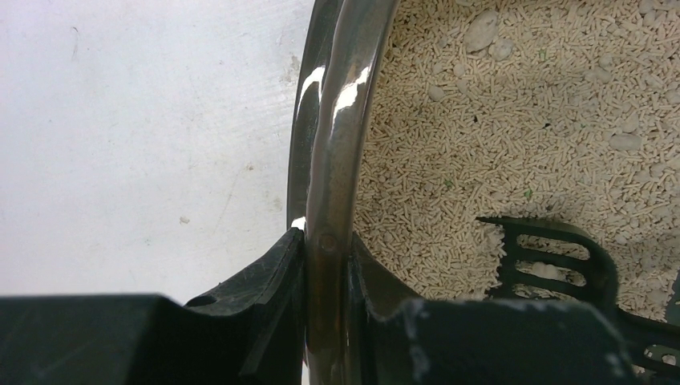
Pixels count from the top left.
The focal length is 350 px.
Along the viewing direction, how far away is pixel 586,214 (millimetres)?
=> 195
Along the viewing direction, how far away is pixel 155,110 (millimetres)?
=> 246
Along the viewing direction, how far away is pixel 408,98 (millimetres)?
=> 196
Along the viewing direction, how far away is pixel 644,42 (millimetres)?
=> 172
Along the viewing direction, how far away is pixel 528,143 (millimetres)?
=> 191
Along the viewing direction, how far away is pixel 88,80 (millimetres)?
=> 250
